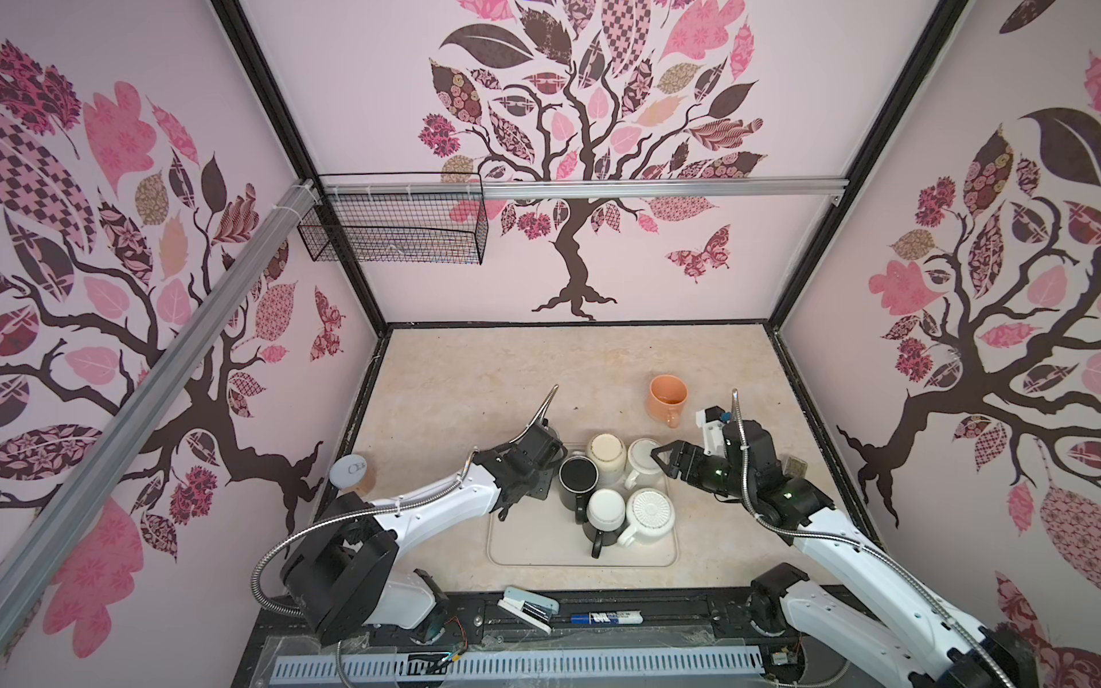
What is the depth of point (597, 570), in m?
0.808
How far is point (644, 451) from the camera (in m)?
0.883
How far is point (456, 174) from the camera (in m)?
0.934
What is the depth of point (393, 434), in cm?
100.5
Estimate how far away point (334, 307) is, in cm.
102.6
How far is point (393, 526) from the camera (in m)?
0.457
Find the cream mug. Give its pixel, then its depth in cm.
(609, 449), 87.5 cm
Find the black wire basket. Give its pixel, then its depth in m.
(366, 218), 0.973 m
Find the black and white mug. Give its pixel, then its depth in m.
(606, 511), 0.787 m
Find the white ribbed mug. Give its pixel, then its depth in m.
(651, 511), 0.798 m
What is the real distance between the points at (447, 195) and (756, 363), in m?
0.905
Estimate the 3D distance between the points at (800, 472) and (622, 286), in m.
0.650
